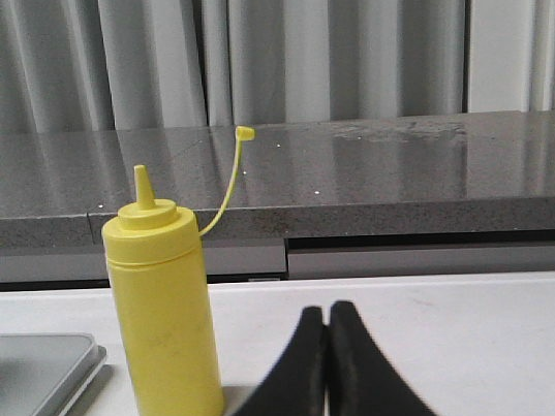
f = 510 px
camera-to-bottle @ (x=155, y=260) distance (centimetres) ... 33.2
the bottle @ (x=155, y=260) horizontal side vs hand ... left
